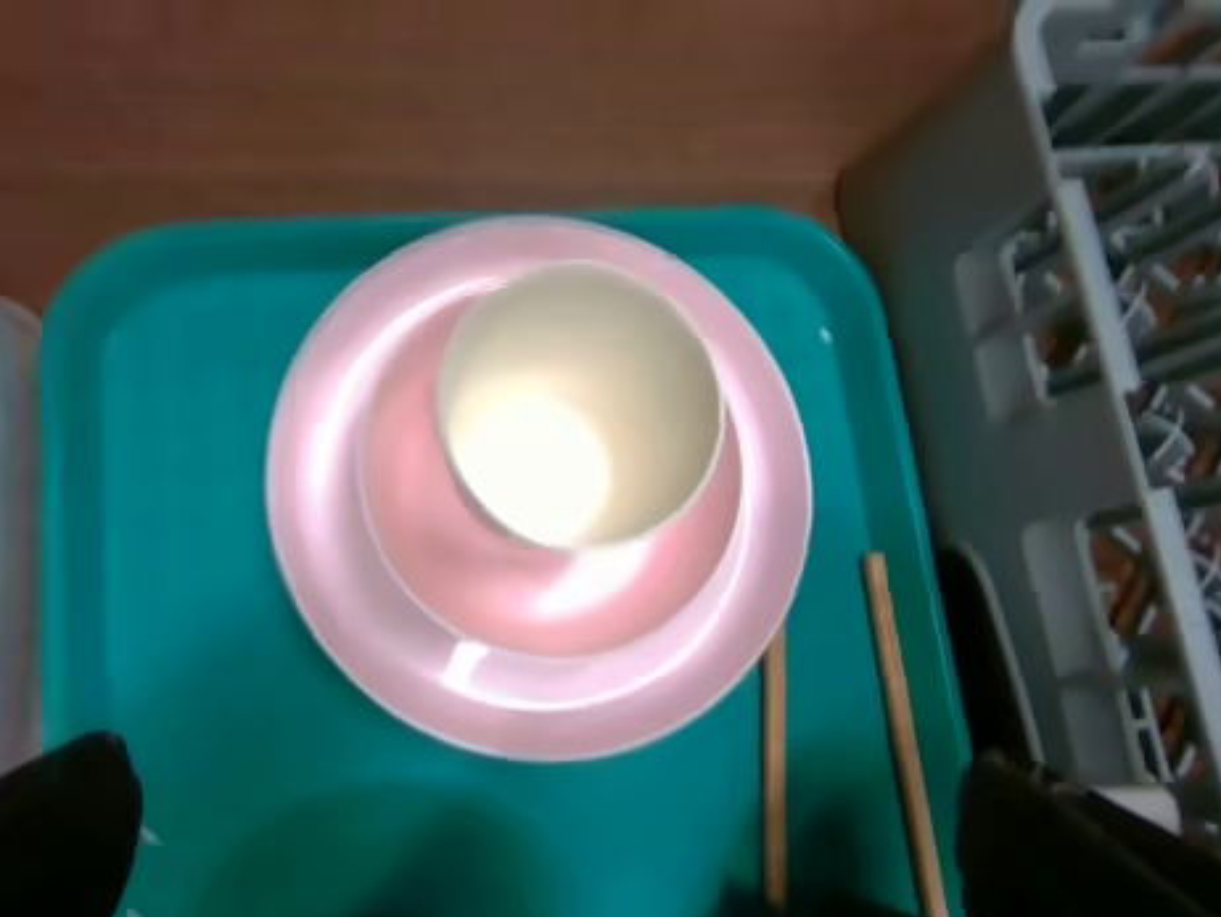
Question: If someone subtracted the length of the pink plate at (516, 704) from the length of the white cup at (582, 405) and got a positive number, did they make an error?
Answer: yes

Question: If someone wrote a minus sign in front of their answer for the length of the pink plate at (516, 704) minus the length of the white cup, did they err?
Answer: yes

